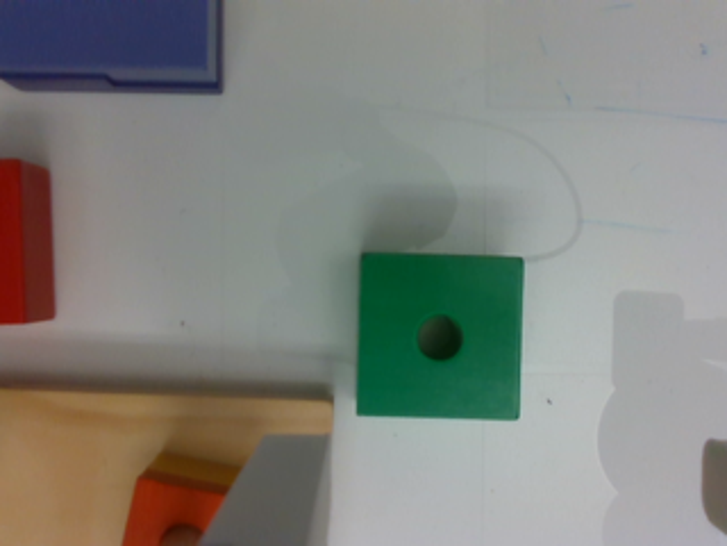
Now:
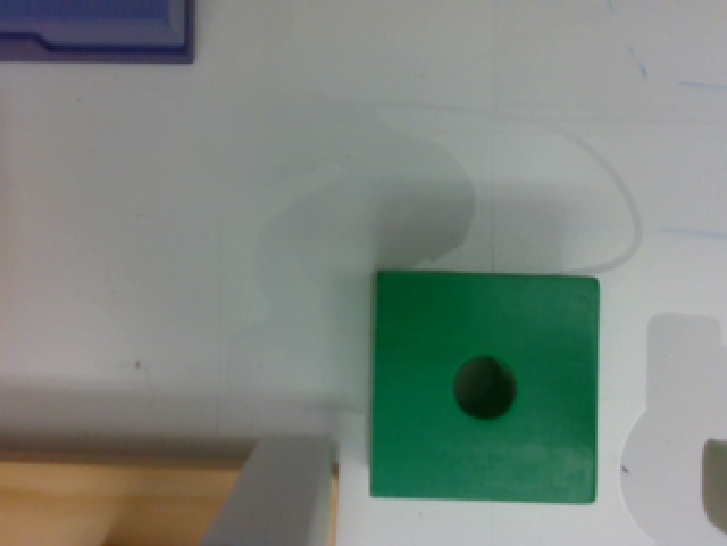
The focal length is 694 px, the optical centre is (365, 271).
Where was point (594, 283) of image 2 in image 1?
[520, 261]
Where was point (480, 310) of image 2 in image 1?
[436, 281]
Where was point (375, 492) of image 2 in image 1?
[360, 413]
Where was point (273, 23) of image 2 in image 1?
[283, 62]
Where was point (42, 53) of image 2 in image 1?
[108, 87]
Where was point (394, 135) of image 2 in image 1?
[376, 148]
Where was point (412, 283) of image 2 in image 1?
[387, 261]
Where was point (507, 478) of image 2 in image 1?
[455, 402]
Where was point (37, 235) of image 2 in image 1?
[105, 225]
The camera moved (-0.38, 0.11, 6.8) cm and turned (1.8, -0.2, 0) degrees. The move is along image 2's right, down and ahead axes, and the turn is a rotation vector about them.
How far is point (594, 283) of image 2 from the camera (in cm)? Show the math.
Same point in image 1: (520, 261)
Lens distortion: small
With the camera's turn undone = (520, 261) rotated by (-1.8, 0.2, 0) degrees = (523, 283)
Shift in x = 523 - 594 = -71 px
Pixels from centre = 523 - 365 = 158 px
Depth = (focal length * move right - pixels from centre * move ahead) / shift = (694 * (-0.38) - 158 * 6.8) / (-71) = (-263.72 - 1074.4) / (-71) = -1338.12 / (-71) = 18.8 cm
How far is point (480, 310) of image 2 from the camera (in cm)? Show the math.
Same point in image 1: (436, 281)
Lens distortion: small
With the camera's turn undone = (436, 281) rotated by (-1.8, 0.2, 0) degrees = (439, 303)
Shift in x = 439 - 480 = -41 px
Pixels from centre = 439 - 365 = 74 px
Depth = (focal length * move right - pixels from centre * move ahead) / shift = (694 * (-0.38) - 74 * 6.8) / (-41) = (-263.72 - 503.2) / (-41) = -766.92 / (-41) = 18.7 cm
